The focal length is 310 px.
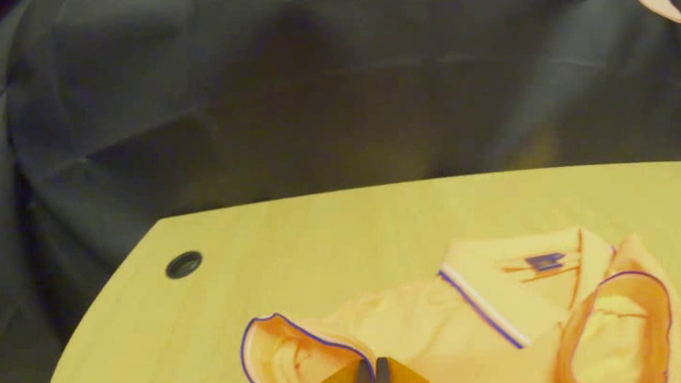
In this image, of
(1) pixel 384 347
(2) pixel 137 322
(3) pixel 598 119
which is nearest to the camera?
(1) pixel 384 347

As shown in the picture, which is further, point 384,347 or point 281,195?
point 281,195

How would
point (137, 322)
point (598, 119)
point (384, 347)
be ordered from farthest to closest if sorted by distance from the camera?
point (598, 119), point (137, 322), point (384, 347)

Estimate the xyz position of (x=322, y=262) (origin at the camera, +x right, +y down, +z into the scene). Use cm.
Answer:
(-1.9, 8.3, 30.2)

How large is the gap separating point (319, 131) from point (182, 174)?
0.804 ft

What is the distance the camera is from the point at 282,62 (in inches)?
15.16

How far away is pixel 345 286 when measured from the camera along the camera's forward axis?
0.263 metres

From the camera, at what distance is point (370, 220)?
360 mm

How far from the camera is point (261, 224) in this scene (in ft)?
1.299

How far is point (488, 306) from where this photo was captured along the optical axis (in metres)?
0.198

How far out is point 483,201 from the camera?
13.99 inches

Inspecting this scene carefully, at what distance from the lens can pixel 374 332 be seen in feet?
0.679

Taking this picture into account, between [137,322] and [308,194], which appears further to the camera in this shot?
[308,194]

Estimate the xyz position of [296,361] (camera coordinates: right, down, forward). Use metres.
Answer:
(-0.032, 0.125, 0.168)

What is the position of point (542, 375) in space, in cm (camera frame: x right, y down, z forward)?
(13.1, 13.3, 12.8)

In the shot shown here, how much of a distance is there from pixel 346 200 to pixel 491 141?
0.245 metres

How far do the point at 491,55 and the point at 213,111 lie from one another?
1.332 ft

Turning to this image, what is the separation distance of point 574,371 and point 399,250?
21.2 centimetres

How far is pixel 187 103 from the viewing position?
1.335 ft

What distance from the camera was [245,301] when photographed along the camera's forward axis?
10.45 inches

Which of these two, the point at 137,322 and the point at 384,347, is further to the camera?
the point at 137,322

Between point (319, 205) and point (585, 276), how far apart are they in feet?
1.099

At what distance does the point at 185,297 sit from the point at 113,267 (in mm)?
453
